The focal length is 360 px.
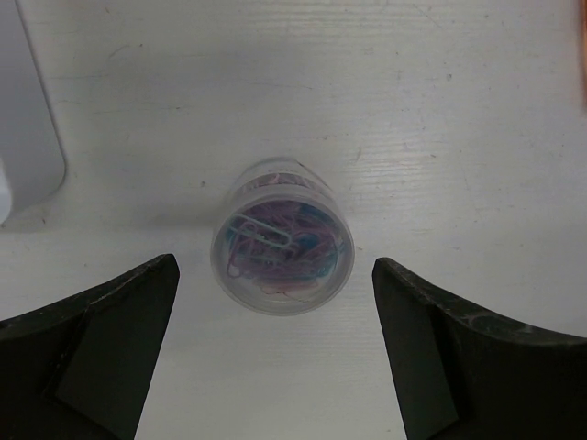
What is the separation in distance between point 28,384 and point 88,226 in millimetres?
149

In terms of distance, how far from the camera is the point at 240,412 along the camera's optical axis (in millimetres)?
265

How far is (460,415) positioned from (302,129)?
139 mm

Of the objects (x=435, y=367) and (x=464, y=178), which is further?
(x=464, y=178)

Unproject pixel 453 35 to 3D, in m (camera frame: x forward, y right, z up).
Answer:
(0.163, 0.076, 0.086)

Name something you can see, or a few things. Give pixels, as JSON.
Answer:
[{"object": "clear jar", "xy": [283, 275]}]

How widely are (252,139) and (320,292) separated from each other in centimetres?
8.2

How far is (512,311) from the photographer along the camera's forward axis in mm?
231

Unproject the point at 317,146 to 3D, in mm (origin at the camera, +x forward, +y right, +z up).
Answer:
(183, 16, 39)

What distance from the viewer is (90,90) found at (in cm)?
16.9

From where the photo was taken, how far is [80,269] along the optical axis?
0.210 metres

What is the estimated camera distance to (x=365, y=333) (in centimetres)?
23.6

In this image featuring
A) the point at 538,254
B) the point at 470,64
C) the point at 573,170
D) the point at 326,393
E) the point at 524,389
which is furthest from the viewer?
the point at 326,393

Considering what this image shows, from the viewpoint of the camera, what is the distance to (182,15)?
157 mm

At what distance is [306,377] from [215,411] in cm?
7.4

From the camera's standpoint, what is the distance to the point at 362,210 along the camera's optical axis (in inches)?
7.82

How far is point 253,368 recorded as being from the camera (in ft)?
0.808

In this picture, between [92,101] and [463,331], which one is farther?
[92,101]
